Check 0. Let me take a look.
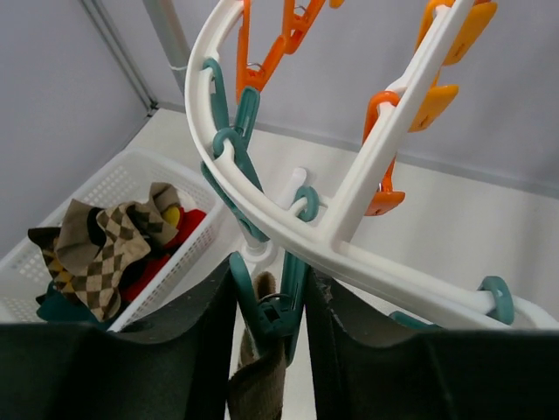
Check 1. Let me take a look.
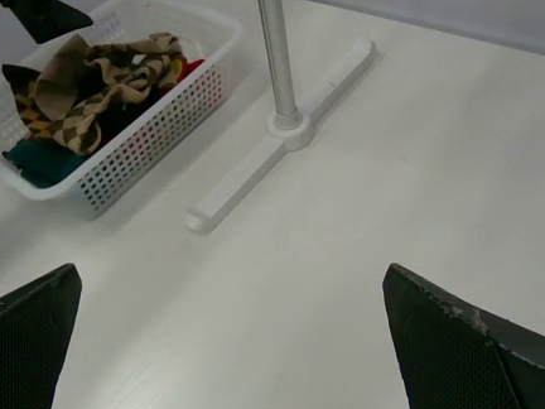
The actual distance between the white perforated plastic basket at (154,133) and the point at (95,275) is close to 180 millimetres.
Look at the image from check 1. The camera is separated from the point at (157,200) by 615 millimetres.
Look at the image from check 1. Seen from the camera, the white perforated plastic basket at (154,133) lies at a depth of 579 millimetres.
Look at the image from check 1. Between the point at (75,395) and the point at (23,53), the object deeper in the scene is the point at (23,53).
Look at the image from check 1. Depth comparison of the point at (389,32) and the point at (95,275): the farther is the point at (389,32).
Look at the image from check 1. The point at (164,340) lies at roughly 498 millimetres from the camera.
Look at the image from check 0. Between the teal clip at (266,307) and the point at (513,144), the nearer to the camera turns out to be the teal clip at (266,307).
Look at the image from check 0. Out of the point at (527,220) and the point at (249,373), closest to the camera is the point at (249,373).
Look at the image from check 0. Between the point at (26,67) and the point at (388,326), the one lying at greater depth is the point at (26,67).
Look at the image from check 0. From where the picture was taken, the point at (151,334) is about 70 millimetres away.
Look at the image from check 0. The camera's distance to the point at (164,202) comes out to 612 millimetres.
